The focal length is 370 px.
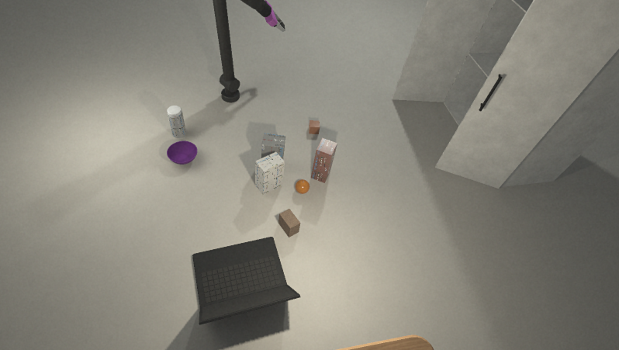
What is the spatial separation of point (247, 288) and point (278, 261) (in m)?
0.153

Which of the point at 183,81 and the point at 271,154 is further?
the point at 183,81

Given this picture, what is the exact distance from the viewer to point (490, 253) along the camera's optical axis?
1.516 m

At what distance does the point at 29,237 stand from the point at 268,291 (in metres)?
0.893

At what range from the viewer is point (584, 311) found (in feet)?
4.606

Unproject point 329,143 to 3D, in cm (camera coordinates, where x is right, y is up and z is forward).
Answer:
(8.2, 12.9, 153.7)

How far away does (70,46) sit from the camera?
2.040 meters

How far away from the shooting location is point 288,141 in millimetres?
1779

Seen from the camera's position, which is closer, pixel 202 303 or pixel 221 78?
pixel 202 303

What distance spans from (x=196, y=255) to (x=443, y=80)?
1.539 metres

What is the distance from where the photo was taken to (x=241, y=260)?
1.351 m

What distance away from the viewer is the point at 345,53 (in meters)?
2.327

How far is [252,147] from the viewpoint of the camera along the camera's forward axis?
1.725 meters

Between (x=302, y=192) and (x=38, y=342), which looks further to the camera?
(x=302, y=192)

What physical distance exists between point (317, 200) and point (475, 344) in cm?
77.5

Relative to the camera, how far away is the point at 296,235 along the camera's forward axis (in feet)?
4.784

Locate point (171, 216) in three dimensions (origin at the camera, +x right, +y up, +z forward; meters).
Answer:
(-0.545, -0.163, 1.444)
